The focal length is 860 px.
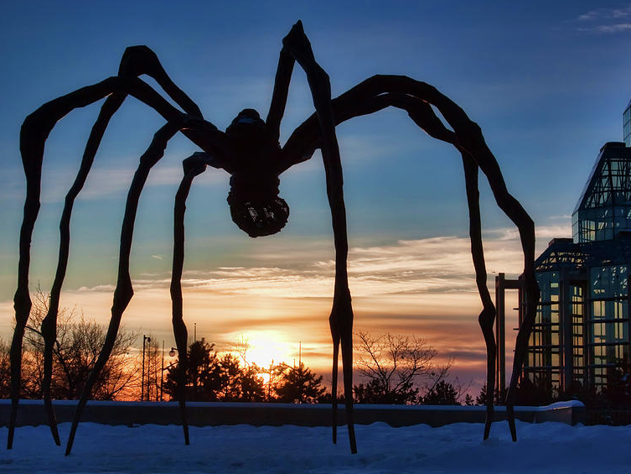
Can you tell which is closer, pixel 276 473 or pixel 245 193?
pixel 276 473

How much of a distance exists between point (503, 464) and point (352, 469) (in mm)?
1143

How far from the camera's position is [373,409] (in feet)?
35.5

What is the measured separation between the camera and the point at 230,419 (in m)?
10.5

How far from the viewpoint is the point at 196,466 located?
18.7 ft

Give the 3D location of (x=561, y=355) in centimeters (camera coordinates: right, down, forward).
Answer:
(1657, 795, 5802)

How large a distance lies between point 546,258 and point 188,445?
171 ft

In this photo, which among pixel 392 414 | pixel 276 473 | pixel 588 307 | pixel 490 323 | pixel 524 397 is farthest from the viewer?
pixel 588 307

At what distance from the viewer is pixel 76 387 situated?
39363 millimetres

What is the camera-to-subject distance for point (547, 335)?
59508 mm

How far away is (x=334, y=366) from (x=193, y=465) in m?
1.38

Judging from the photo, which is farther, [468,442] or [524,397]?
[524,397]

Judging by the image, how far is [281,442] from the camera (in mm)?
7903

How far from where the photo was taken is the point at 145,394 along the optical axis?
140 feet

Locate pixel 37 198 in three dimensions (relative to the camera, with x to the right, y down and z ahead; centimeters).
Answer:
(-193, -27, 591)

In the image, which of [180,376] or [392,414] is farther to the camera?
[392,414]

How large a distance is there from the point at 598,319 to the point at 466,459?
5279 cm

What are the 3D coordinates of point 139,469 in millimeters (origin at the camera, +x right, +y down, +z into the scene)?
(-1124, 1482, 5457)

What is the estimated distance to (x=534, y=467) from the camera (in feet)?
19.1

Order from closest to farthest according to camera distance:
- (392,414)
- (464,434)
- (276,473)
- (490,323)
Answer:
(276,473), (490,323), (464,434), (392,414)

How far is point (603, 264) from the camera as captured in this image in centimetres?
5345

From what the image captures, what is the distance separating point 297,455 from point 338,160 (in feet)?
7.71

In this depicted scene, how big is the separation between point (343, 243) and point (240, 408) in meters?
5.86
